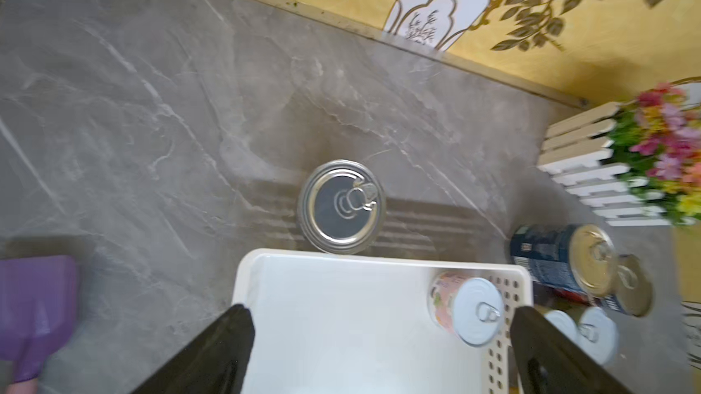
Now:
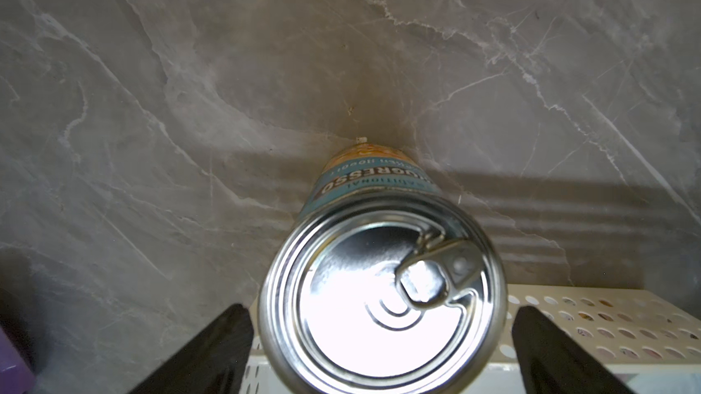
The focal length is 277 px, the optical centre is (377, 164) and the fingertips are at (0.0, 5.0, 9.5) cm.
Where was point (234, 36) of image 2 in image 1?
[263, 122]
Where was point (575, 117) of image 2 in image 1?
[427, 171]
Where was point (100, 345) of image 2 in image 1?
[125, 313]
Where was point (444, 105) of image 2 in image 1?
[365, 162]
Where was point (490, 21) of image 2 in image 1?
[384, 127]
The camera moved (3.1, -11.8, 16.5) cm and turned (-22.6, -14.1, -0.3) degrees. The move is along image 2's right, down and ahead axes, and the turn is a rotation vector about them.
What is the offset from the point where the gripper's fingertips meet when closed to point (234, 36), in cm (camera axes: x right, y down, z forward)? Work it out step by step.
In image 1: (263, 122)
Lens distortion: small
Corrected for the turn = (263, 122) rotated by (22.6, 14.1, 0.3) degrees = (327, 3)
Parallax in x = 327 - 234 = 93 px
Pixels from centre = 327 - 377 = -50 px
Depth = (focal length * move right - pixels from centre * move ahead) / parallax = (277 * 3.1 - (-50) * 16.5) / 93 = (858.7 - (-825)) / 93 = 1683.7 / 93 = 18.1 cm
Right of the camera ≈ -9.4 cm
Down from the camera ≈ -7.9 cm
Offset = (right, down, depth) - fingertips = (-9.4, -7.9, 18.1) - (0.0, 5.0, 9.5) = (-9.4, -12.9, 8.6) cm
Between the fingers? no
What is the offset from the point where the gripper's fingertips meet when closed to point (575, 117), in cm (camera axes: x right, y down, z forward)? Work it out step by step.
In image 1: (427, 171)
Lens distortion: small
Corrected for the turn = (427, 171) rotated by (22.6, 14.1, 0.3) degrees = (510, 52)
Parallax in x = 510 - 575 = -65 px
Pixels from centre = 510 - 377 = 133 px
Depth = (focal length * move right - pixels from centre * move ahead) / parallax = (277 * 3.1 - 133 * 16.5) / (-65) = (858.7 - 2194.5) / (-65) = -1335.8 / (-65) = 20.6 cm
Right of the camera ≈ 14.8 cm
Down from the camera ≈ -3.3 cm
Offset = (right, down, depth) - fingertips = (14.8, -3.3, 20.6) - (0.0, 5.0, 9.5) = (14.8, -8.3, 11.1) cm
Between the fingers? no
